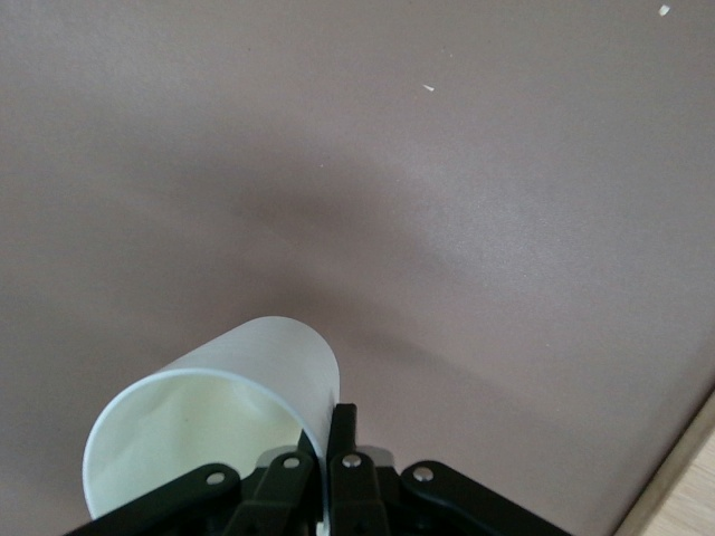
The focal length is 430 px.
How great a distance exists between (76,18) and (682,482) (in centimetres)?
43.6

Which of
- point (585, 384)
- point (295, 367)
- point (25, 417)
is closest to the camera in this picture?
point (295, 367)

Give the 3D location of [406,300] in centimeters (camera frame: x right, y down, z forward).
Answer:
(2.7, 1.8, 25.4)

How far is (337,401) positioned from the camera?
18.2 centimetres

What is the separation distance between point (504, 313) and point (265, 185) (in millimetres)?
157

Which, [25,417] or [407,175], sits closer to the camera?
[407,175]

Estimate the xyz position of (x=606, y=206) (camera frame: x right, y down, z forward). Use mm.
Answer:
(137, -36, 239)

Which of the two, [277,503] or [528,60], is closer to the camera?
[277,503]

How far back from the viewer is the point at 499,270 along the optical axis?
24.8cm

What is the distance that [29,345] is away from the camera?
10.82 inches

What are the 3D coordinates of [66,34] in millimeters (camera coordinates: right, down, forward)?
(-169, -136, 247)

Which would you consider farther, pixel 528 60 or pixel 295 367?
pixel 528 60

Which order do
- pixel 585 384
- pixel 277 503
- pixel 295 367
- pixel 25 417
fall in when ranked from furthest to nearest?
pixel 25 417 > pixel 585 384 > pixel 295 367 > pixel 277 503

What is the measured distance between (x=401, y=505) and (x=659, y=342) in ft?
0.71

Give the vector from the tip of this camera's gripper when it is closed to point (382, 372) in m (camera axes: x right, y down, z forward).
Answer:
(0.024, 0.002, 0.098)

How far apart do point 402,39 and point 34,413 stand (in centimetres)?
32.7

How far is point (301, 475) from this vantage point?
0.365 feet

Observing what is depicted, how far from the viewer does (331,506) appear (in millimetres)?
94

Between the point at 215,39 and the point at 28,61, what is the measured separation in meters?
0.11

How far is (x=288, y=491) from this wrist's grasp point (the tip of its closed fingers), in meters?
0.06

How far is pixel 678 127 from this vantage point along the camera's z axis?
231 mm

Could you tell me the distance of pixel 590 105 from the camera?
233 millimetres

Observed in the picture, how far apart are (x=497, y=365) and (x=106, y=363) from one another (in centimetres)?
24.3

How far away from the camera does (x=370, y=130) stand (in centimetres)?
24.2

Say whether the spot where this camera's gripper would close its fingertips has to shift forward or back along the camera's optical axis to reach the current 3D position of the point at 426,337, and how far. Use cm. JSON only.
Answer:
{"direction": "forward", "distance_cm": 9.3}

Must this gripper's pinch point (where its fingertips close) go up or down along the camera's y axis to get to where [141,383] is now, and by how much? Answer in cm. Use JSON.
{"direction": "up", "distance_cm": 2.6}

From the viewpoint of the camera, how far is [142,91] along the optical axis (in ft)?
0.81
